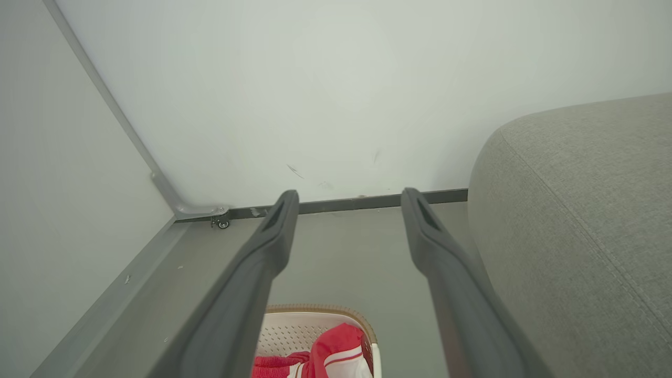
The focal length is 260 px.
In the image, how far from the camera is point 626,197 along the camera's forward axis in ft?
0.78

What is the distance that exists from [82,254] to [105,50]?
1.830 ft

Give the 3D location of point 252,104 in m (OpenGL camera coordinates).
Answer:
(-0.238, 0.284, -0.713)

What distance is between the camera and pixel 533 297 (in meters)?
0.30

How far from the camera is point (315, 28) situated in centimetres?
57.6

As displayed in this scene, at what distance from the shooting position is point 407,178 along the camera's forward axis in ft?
2.54

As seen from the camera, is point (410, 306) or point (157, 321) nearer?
point (410, 306)

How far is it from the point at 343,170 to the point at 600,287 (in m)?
0.64

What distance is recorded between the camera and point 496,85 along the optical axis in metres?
0.58

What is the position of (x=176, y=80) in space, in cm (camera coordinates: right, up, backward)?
(-44.7, 35.1, -70.5)

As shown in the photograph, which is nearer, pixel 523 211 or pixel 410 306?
pixel 523 211

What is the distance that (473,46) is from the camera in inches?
21.43

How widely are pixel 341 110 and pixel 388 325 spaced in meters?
0.53

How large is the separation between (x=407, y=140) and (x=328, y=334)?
0.52 metres

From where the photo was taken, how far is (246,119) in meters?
0.74

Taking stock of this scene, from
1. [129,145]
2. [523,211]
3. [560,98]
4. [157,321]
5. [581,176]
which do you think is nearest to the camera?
[581,176]

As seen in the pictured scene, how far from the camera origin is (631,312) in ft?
0.63

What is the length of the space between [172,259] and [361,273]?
2.192ft

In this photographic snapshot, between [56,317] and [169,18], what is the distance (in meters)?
0.77

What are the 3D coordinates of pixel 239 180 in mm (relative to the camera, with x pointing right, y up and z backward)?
(-338, 94, -881)

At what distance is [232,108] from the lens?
728mm

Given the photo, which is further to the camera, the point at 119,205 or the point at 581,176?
the point at 119,205

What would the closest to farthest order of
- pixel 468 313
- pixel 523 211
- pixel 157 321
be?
pixel 468 313 < pixel 523 211 < pixel 157 321
